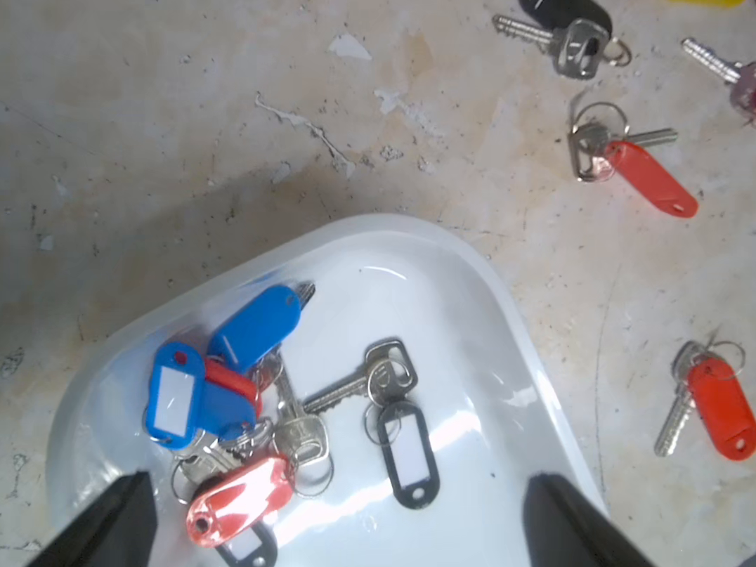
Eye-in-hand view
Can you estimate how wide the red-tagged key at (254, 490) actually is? Around 0.9 inches, I'd say.
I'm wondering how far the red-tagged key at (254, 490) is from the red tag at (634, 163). Approximately 8.9 inches.
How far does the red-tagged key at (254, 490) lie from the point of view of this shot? The red-tagged key at (254, 490) sits about 8.2 inches away.
